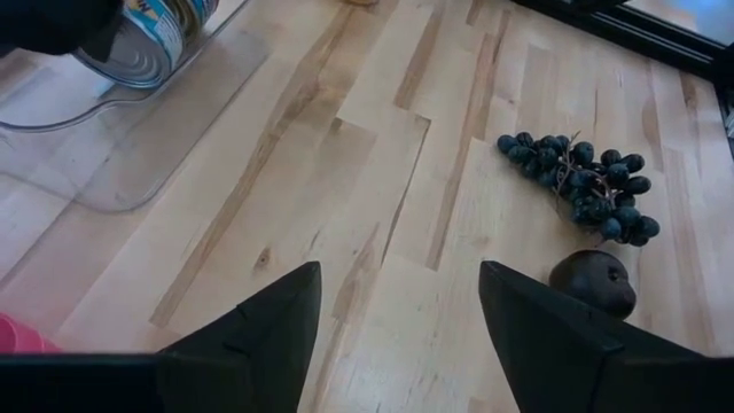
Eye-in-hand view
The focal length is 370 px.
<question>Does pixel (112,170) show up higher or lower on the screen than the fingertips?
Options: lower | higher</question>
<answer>higher</answer>
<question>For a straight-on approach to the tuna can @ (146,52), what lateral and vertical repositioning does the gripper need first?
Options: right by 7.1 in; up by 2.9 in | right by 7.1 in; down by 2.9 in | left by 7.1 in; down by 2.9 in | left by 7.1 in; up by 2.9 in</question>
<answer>left by 7.1 in; up by 2.9 in</answer>
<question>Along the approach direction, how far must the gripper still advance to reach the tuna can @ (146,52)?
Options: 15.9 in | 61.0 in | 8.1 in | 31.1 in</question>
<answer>8.1 in</answer>
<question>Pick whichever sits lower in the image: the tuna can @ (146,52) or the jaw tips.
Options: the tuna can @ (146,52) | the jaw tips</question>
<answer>the jaw tips</answer>
